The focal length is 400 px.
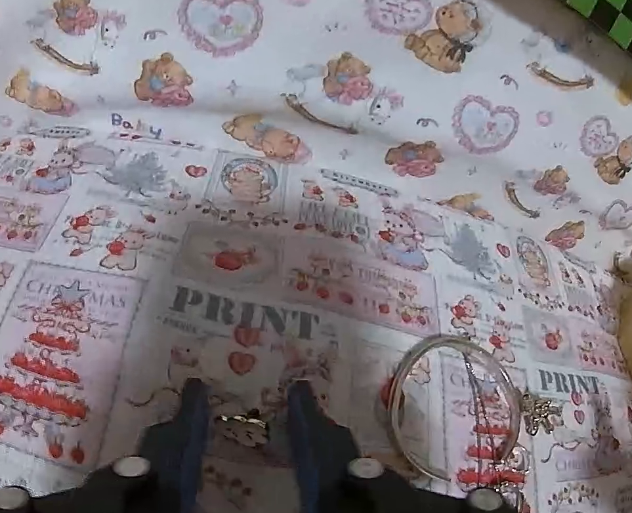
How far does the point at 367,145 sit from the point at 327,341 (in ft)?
0.353

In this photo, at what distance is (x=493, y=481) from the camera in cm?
13.4

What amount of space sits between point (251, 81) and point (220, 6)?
39 millimetres

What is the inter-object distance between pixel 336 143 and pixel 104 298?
0.137 meters

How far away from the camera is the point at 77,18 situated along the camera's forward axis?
0.140 meters

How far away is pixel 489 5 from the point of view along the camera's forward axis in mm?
138

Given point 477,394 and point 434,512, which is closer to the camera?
point 434,512

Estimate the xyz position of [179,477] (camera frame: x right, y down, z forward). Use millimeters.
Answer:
(-27, 45, 70)

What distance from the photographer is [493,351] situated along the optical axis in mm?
174

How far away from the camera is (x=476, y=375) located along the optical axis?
16.3 centimetres

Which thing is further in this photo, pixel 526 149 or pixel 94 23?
pixel 526 149

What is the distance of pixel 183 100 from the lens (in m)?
0.180

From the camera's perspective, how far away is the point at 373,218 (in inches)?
7.85

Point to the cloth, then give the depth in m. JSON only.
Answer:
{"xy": [126, 177], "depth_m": 0.175}

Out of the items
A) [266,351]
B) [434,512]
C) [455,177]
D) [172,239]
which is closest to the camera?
[434,512]

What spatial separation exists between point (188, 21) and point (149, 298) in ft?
0.395

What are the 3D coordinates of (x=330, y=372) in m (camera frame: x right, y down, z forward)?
(0.006, 0.041, 0.140)

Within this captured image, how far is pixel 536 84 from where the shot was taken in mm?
163
